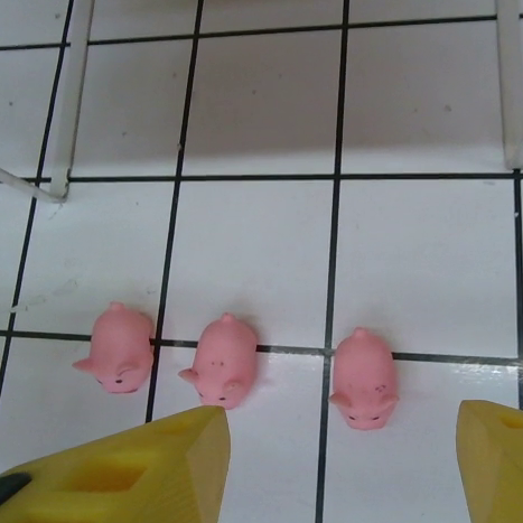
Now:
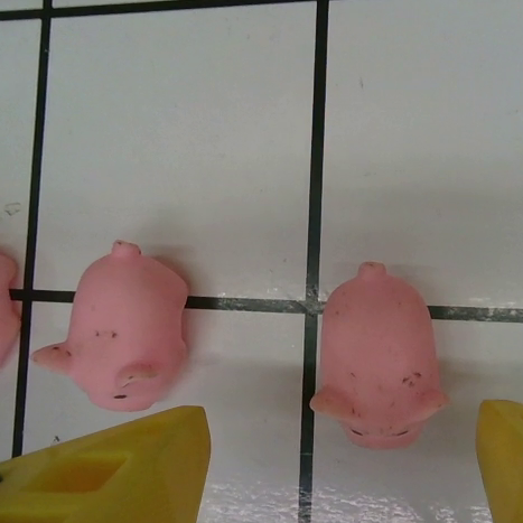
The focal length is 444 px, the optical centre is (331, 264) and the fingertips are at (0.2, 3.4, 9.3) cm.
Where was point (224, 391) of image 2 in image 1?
[275, 399]
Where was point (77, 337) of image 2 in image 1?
[201, 365]
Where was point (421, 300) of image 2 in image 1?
[387, 348]
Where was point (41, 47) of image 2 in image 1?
[174, 197]
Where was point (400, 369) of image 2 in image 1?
[374, 382]
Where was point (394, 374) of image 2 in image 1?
[371, 385]
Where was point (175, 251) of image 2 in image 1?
[249, 318]
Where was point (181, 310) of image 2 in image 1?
[254, 352]
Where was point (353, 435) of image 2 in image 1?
[349, 420]
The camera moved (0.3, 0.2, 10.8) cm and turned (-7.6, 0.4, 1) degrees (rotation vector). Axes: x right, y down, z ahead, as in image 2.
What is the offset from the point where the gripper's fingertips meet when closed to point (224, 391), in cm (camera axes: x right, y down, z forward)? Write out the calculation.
In image 1: (275, 399)
Lens distortion: small
With the camera's turn undone = (275, 399) rotated by (7.6, -0.4, -1) degrees = (275, 338)
Parallax in y = 338 - 391 = -53 px
Pixels from centre = 338 - 264 = 74 px
Depth = (focal length * move down - pixels from centre * move ahead) / parallax = (444 * 0.2 - 74 * 10.8) / (-53) = (88.8 - 799.2) / (-53) = -710.4 / (-53) = 13.4 cm
Right of the camera = (x - centre x) * depth / focal length = (224 - 331) * 13.4 / 444 = -3.2 cm
Down from the camera = (y - centre y) * depth / focal length = (391 - 264) * 13.4 / 444 = 3.8 cm
From the fingertips = (right, down, depth) - fingertips = (-3.2, 3.8, 13.4) - (0.2, 3.4, 9.3) = (-3.4, 0.4, 4.1) cm
Between the fingers? no
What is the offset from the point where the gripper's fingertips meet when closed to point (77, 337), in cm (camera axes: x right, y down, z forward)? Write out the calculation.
In image 1: (201, 365)
Lens distortion: small
With the camera's turn undone = (201, 365) rotated by (7.6, -0.4, -1) degrees = (202, 307)
Parallax in x = 202 - 77 = 125 px
Pixels from centre = 202 - 331 = -129 px
Depth = (focal length * move right - pixels from centre * move ahead) / parallax = (444 * 0.3 - (-129) * 10.8) / 125 = (133.2 - (-1393.2)) / 125 = 1526.4 / 125 = 12.2 cm
Right of the camera = (x - centre x) * depth / focal length = (77 - 331) * 12.2 / 444 = -7.0 cm
Down from the camera = (y - centre y) * depth / focal length = (337 - 264) * 12.2 / 444 = 2.0 cm
From the fingertips = (right, down, depth) - fingertips = (-7.0, 2.0, 12.2) - (0.2, 3.4, 9.3) = (-7.2, -1.4, 2.9) cm
Between the fingers? no
